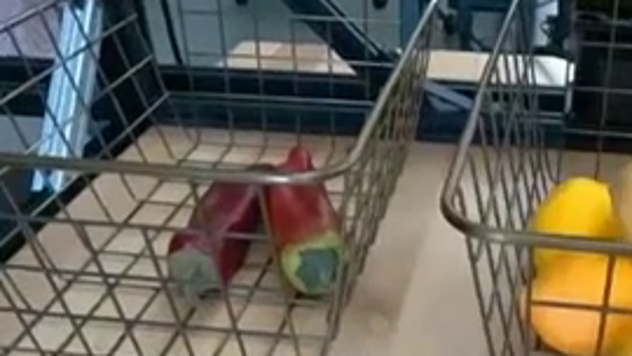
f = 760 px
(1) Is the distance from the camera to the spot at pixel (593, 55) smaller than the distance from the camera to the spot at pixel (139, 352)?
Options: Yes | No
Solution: No
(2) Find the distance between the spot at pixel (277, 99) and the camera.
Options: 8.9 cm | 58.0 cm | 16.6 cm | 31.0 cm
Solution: 58.0 cm
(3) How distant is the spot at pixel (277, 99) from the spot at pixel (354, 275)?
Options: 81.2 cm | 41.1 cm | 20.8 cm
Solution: 20.8 cm
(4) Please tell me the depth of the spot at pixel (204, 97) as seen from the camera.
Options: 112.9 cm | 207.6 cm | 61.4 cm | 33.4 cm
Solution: 61.4 cm
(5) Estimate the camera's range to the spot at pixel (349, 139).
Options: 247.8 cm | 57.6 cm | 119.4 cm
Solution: 57.6 cm
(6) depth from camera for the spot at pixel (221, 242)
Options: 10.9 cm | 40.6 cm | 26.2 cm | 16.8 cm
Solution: 40.6 cm
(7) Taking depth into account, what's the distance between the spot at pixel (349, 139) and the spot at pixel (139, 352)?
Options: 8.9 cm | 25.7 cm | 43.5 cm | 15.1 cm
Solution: 25.7 cm
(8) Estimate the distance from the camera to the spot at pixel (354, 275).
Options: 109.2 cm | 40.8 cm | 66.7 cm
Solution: 40.8 cm
